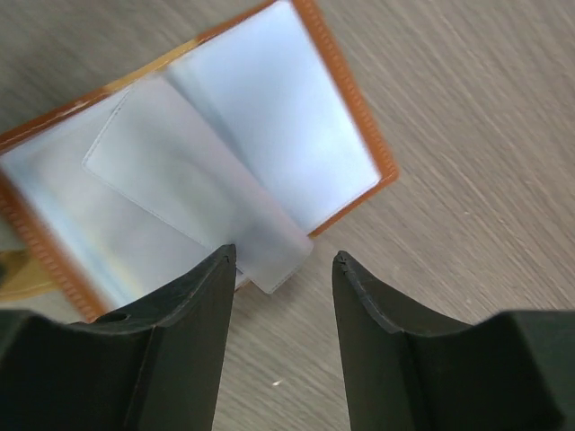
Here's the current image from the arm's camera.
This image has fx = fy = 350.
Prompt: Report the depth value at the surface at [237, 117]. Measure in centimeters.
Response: 15.9

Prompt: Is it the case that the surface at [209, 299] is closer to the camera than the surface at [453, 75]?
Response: Yes

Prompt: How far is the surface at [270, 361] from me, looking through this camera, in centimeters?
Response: 17.7

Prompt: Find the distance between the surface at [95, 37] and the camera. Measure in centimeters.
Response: 14.3

